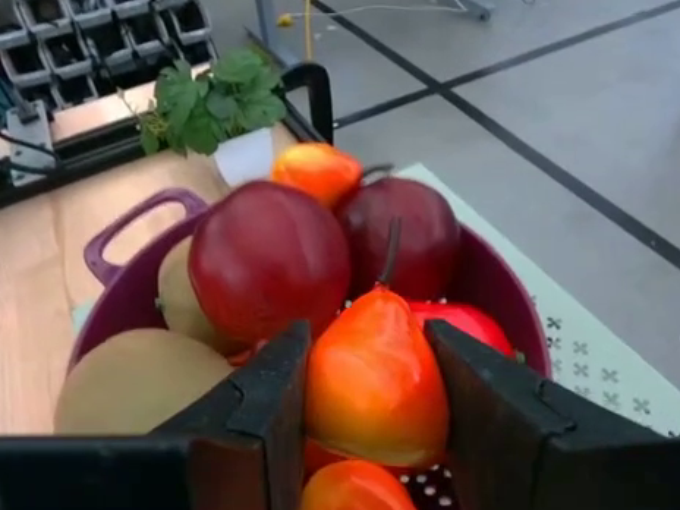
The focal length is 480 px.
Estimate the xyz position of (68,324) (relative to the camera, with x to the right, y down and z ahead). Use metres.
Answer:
(-0.256, 0.065, 0.433)

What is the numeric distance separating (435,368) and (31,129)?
703 mm

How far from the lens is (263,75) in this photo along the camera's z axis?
486mm

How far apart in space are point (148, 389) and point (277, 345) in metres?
0.041

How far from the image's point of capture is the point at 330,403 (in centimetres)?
8.7

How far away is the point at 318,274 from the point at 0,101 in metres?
2.364

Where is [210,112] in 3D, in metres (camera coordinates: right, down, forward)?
(-0.126, -0.138, 0.456)

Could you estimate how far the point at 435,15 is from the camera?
2.932 m

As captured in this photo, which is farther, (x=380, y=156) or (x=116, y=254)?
(x=380, y=156)

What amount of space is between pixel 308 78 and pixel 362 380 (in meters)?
0.647

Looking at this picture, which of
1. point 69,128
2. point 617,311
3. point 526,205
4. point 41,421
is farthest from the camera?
point 526,205

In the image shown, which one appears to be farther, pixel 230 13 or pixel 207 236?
pixel 230 13

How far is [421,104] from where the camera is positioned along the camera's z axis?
227.4cm

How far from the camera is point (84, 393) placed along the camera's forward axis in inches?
4.47

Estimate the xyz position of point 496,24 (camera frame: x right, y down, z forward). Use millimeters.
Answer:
(898, -1333, 2791)

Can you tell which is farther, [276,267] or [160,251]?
[160,251]

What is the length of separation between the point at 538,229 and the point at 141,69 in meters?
1.859

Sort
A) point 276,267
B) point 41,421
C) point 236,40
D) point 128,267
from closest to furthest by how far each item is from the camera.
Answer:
point 276,267 < point 128,267 < point 41,421 < point 236,40

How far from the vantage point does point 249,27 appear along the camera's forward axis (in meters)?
2.887

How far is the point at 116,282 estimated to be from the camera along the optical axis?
6.72 inches

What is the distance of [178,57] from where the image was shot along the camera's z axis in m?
2.222

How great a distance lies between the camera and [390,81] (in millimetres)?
2448

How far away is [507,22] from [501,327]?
122.14 inches
